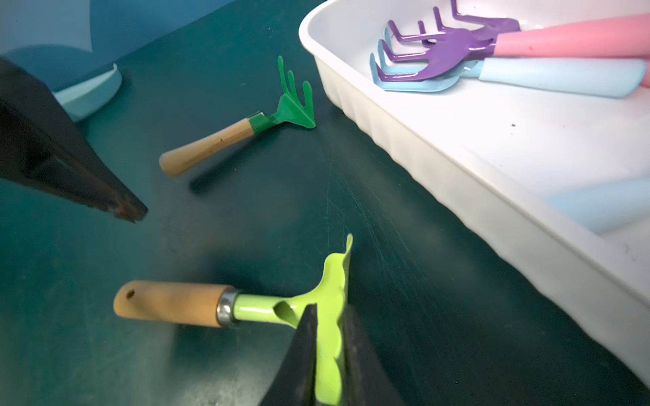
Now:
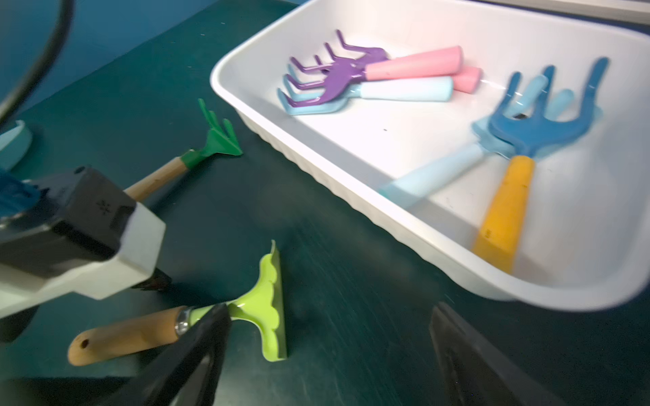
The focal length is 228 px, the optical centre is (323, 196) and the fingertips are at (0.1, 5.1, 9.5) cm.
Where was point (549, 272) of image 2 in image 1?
out of view
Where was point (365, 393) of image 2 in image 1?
out of view
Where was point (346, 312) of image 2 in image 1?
[441, 375]
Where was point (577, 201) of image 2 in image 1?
out of view
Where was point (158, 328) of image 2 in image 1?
[200, 303]
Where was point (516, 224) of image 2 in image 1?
out of view
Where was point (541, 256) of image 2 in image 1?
out of view
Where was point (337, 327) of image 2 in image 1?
[424, 392]
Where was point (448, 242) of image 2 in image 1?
out of view
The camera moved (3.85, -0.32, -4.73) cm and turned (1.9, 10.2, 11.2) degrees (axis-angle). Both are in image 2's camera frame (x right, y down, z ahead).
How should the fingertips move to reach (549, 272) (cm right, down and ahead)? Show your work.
Match in image 1: out of view, so can't triangulate
Depth ≈ 16.8 cm
Right of the camera ≈ 16.8 cm
Down from the camera ≈ 5.3 cm
From the fingertips = (right, down, depth) − fingertips = (16.8, 5.3, 16.8) − (0.1, 5.1, 9.5) = (16.7, 0.2, 7.3) cm
Would closing now pinch that exact spot? no
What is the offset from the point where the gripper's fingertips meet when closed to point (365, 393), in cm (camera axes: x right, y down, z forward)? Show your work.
Match in image 1: out of view, so can't triangulate
Depth ≈ 15.1 cm
Right of the camera ≈ 2.8 cm
Down from the camera ≈ 12.2 cm
From the fingertips = (right, down, depth) − fingertips = (2.8, 12.2, 15.1) − (0.1, 5.1, 9.5) = (2.7, 7.1, 5.6) cm
Would closing now pinch that exact spot? no
